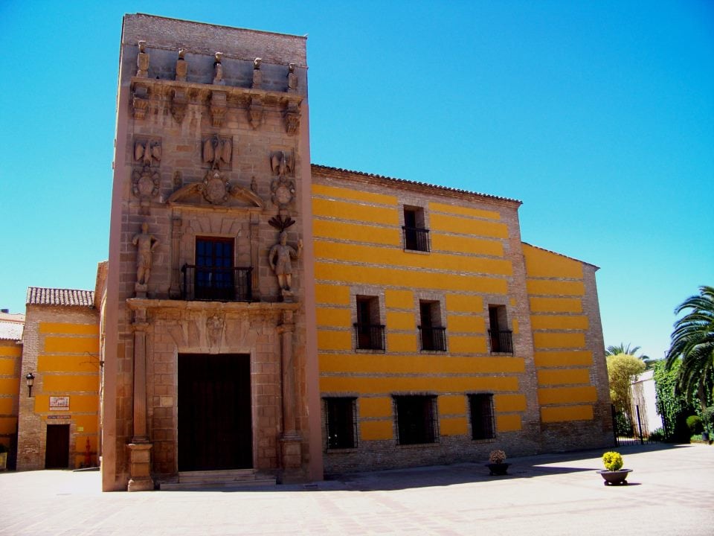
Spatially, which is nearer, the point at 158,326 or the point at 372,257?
the point at 158,326

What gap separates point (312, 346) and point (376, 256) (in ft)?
16.4

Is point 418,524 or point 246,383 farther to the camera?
point 246,383

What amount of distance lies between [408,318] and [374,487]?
704 cm

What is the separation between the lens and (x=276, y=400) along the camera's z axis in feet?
49.3

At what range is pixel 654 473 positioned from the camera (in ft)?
47.7

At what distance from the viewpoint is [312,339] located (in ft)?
51.5

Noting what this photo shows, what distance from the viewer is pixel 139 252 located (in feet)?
48.0

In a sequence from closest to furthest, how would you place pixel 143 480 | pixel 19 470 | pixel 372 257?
pixel 143 480
pixel 372 257
pixel 19 470

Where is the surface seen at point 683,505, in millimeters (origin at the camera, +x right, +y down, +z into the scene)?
(5334, 3887, 10039)

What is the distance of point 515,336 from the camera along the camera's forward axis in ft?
71.2

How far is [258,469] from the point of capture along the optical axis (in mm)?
14414

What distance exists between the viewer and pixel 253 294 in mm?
15445

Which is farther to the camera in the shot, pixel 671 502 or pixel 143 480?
pixel 143 480

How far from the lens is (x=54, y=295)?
26562 millimetres

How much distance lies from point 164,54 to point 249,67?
225cm

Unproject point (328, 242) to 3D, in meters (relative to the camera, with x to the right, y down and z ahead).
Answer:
(-0.88, -0.79, 18.91)

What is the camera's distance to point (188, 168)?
15.8 metres

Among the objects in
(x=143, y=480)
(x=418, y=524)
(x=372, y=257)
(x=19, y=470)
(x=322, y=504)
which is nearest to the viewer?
(x=418, y=524)

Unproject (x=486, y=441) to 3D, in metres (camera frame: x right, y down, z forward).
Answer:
(4.26, 5.70, 20.16)

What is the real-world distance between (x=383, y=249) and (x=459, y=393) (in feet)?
17.5

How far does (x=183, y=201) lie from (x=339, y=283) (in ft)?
18.0

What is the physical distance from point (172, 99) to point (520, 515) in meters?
12.7
